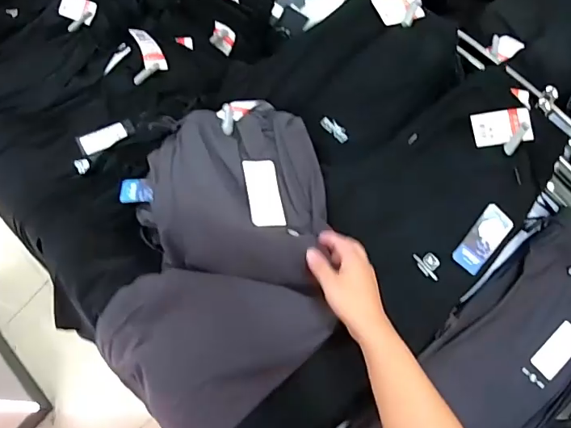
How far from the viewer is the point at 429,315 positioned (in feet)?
2.34

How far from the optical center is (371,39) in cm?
73.8

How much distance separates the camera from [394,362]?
0.49 metres

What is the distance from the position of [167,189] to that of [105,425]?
96.2 cm

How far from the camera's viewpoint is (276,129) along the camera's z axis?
0.74 meters

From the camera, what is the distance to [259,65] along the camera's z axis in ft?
2.63

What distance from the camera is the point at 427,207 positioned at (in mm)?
725

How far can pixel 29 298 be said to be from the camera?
5.172 ft

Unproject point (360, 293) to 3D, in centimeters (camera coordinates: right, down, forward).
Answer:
(8.5, 8.8, 55.4)

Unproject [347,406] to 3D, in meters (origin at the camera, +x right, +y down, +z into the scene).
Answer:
(0.093, 0.273, 0.674)

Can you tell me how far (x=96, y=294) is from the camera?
64.5cm

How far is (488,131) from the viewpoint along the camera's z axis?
69.3 centimetres

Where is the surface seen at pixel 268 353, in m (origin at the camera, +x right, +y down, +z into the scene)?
(-0.022, 0.182, 0.635)
